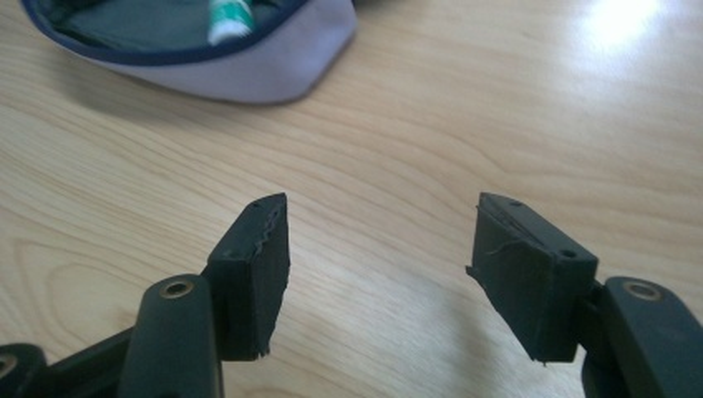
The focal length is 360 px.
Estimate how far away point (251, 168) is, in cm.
16.8
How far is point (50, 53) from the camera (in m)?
0.262
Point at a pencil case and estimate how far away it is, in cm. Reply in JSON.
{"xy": [138, 37], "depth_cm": 24.1}
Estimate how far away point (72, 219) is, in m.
0.161
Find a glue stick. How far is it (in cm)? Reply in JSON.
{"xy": [231, 17], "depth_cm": 19.1}
